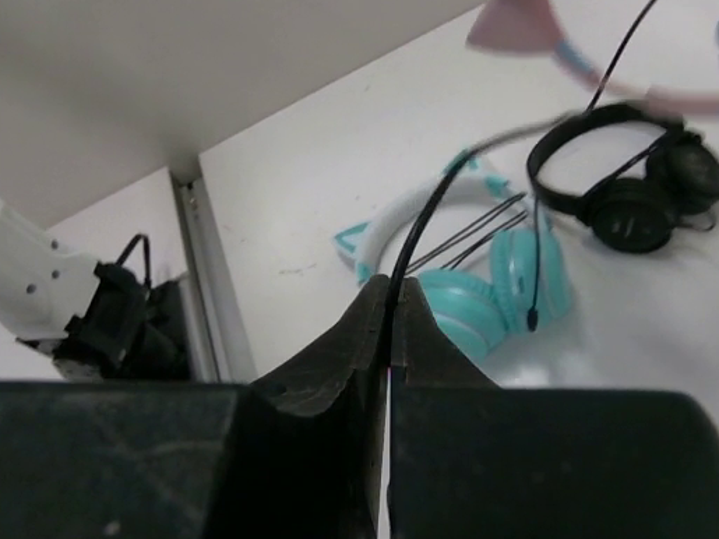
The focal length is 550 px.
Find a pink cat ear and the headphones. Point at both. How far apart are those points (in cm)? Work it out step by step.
Pink cat ear: pixel (517, 23), depth ≈ 27.5 cm
Headphones: pixel (634, 214), depth ≈ 44.4 cm
Offset across the image ≈ 15.8 cm
Depth offset = 44.4 − 27.5 = 16.9 cm
Straight-line distance = √(offset across the image² + depth offset²) = √(15.8² + 16.9²) = 23.1 cm
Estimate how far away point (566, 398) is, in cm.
3.3
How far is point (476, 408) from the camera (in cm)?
3.3
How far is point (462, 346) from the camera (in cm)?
41.5
